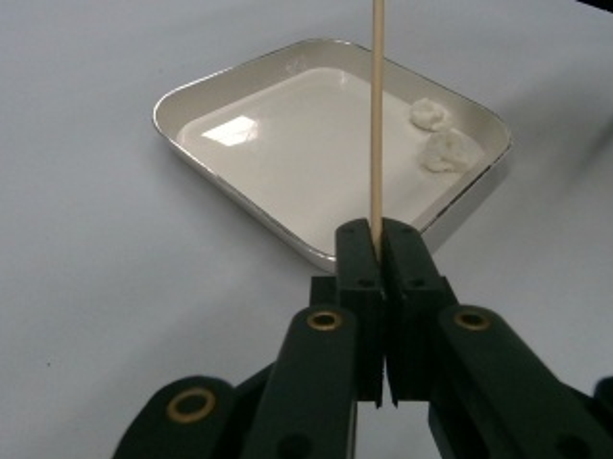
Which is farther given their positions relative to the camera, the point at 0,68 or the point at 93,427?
the point at 0,68

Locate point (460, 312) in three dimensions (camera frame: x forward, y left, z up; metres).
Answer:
(0.070, -0.027, -0.014)

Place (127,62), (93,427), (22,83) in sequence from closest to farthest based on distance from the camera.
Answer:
(93,427)
(22,83)
(127,62)

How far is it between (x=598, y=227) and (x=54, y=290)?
0.818 ft

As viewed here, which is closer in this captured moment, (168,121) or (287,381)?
(287,381)

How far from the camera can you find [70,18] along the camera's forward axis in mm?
315

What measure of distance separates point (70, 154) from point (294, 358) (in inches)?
7.90

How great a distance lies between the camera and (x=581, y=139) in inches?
10.10

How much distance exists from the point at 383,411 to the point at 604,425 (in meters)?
0.092

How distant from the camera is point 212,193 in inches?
8.00

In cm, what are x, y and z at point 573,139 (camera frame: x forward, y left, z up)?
(25.6, -17.1, 5.8)

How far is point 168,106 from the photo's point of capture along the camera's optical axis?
0.726 ft

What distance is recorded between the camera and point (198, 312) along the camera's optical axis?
16.0 centimetres

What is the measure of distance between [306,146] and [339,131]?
2.4 cm

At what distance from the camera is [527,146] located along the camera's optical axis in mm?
246

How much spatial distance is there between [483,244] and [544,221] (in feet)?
0.136

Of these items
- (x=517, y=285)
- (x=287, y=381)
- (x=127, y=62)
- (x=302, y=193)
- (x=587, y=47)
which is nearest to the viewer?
(x=287, y=381)

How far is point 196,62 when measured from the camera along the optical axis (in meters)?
0.285

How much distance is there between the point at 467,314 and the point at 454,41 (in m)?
0.338

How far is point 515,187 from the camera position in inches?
8.67

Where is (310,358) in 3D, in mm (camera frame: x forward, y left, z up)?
(62, -1, -19)

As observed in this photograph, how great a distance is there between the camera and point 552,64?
0.326 metres

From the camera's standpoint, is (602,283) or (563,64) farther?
(563,64)
